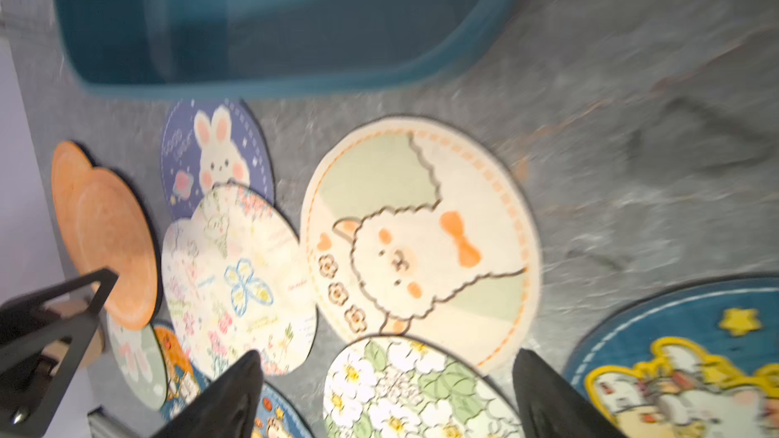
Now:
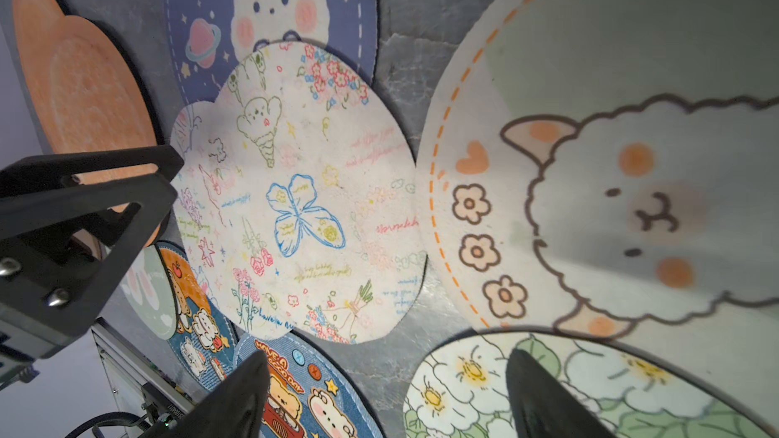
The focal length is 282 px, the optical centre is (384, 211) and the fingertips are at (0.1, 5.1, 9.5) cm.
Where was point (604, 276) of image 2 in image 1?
[391, 297]
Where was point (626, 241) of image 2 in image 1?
[393, 277]
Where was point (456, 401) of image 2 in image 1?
[349, 399]
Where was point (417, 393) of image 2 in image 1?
[328, 400]
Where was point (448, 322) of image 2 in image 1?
[335, 343]
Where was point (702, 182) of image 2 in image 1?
[409, 244]
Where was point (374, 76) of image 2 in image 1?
[275, 201]
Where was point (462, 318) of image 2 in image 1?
[340, 338]
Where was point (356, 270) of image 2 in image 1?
[281, 317]
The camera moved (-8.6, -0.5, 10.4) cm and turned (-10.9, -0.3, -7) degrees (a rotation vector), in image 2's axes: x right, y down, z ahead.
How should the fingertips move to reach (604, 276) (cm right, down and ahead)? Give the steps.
Same point in image 1: (391, 297)
Lens distortion: small
With the camera's turn undone = (391, 297) rotated by (10.9, 0.3, 7) degrees = (385, 241)
Shift in x = 385 - 604 = -219 px
Pixels from centre = 385 - 384 = 1 px
Depth = (focal length * move right - pixels from centre * move ahead) / shift = (282 * (-8.6) - 1 * 10.4) / (-219) = (-2425.2 - 10.4) / (-219) = -2435.6 / (-219) = 11.1 cm
Right of the camera ~ 8.7 cm
Down from the camera ~ 2.4 cm
From the fingertips = (right, down, depth) - fingertips = (8.7, 2.4, 11.1) - (0.1, 5.1, 9.5) = (8.6, -2.7, 1.6) cm
Is that point where the fingertips would close? no
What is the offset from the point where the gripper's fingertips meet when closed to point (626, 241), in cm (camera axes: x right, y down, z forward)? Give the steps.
Same point in image 1: (393, 277)
Lens distortion: small
With the camera's turn undone = (393, 277) rotated by (10.9, 0.3, 7) degrees = (390, 223)
Shift in x = 390 - 626 = -236 px
Pixels from centre = 390 - 384 = 6 px
Depth = (focal length * move right - pixels from centre * move ahead) / shift = (282 * (-8.6) - 6 * 10.4) / (-236) = (-2425.2 - 62.4) / (-236) = -2487.6 / (-236) = 10.5 cm
Right of the camera = (x - centre x) * depth / focal length = (626 - 384) * 10.5 / 282 = 9.0 cm
Down from the camera = (y - centre y) * depth / focal length = (241 - 211) * 10.5 / 282 = 1.1 cm
From the fingertips = (right, down, depth) - fingertips = (9.0, 1.1, 10.5) - (0.1, 5.1, 9.5) = (8.9, -4.0, 1.0) cm
Is that point where the fingertips would close? no
